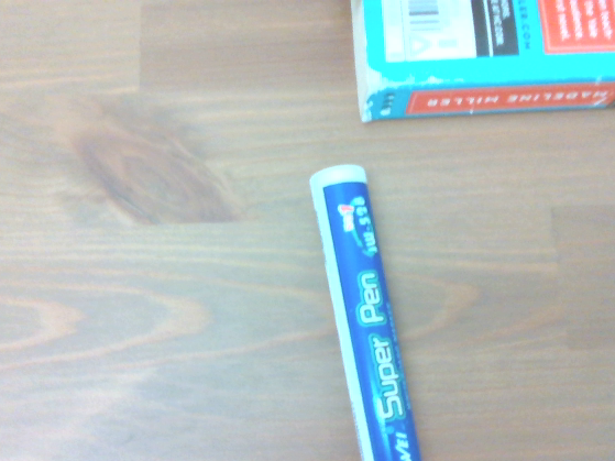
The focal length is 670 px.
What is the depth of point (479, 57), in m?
0.193
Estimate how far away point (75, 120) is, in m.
0.217
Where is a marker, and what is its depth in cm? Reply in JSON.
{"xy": [371, 354], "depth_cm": 18.8}
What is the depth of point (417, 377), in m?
0.200
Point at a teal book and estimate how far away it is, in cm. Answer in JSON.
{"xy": [490, 56], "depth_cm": 19.3}
